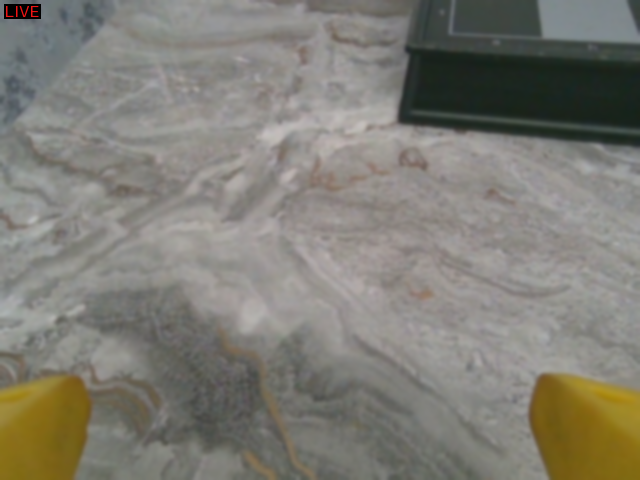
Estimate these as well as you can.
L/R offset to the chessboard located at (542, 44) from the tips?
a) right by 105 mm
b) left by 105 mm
a) right by 105 mm
